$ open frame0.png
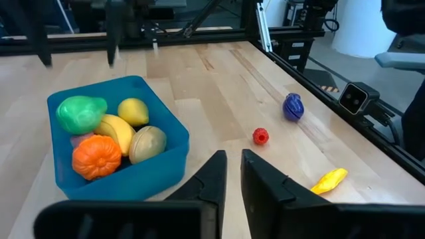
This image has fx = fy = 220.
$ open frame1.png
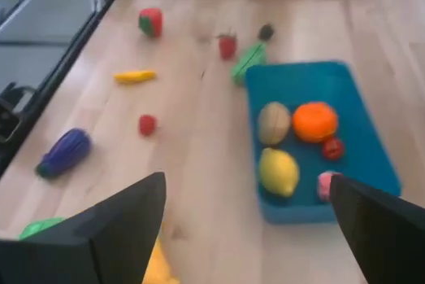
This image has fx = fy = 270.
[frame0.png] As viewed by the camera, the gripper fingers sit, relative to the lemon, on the right.
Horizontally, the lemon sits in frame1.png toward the right.
